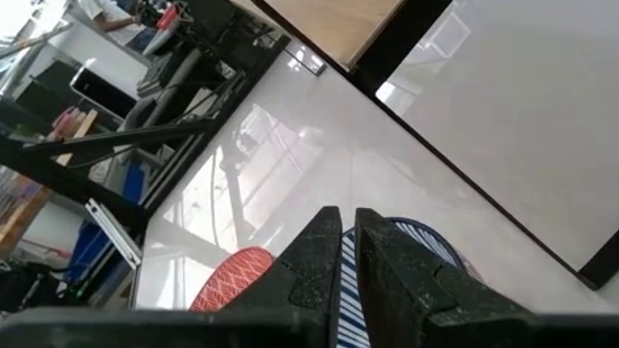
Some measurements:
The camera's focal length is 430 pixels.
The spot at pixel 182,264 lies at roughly 53 centimetres from the camera.
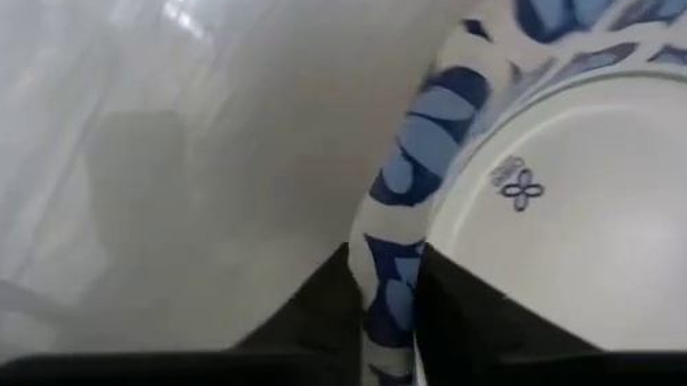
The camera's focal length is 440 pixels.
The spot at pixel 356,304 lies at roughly 8 centimetres from the camera.
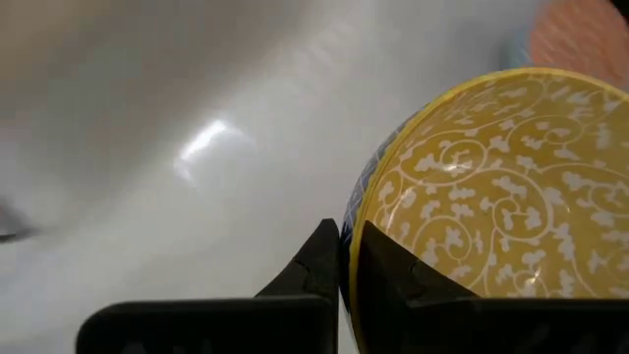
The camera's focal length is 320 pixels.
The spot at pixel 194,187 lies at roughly 33 centimetres from the camera.
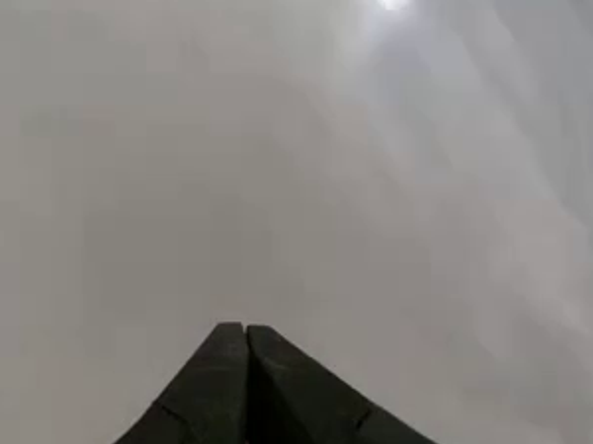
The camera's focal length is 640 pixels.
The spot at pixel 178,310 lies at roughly 17 centimetres from the camera.
